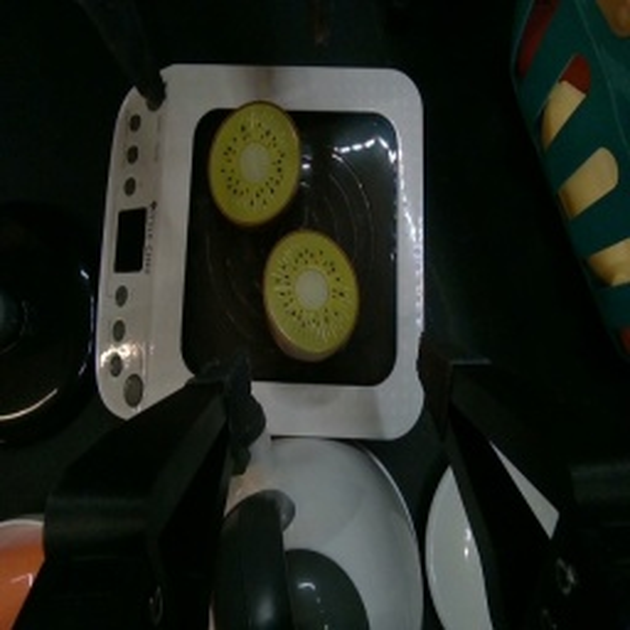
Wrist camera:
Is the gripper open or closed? The gripper is open, with its two jaws spread apart.
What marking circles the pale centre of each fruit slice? A ring of small dark seeds
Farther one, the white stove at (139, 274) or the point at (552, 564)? The white stove at (139, 274) is further away.
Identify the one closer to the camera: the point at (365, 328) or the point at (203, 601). The point at (203, 601), I think.
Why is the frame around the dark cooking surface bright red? It isn't red; the frame is white.
